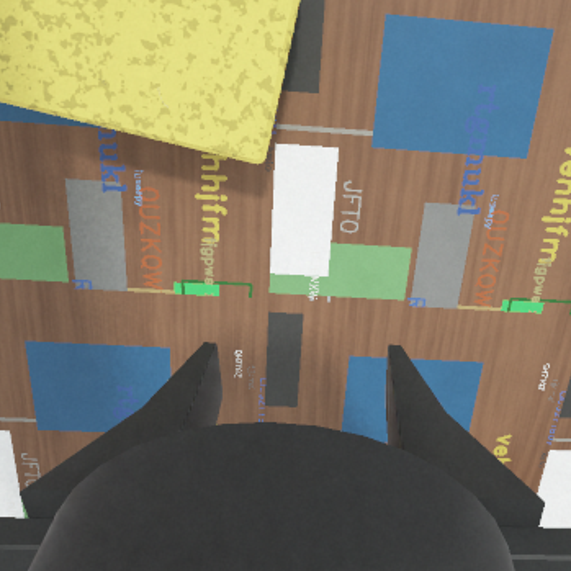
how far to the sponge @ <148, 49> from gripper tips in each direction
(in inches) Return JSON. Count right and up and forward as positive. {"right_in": -2.1, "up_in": 2.3, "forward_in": 3.4}
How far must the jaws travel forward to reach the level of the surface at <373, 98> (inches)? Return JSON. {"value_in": 5.1}
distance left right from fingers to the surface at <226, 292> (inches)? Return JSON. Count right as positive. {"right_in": -1.7}
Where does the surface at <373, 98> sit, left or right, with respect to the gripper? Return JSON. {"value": "right"}
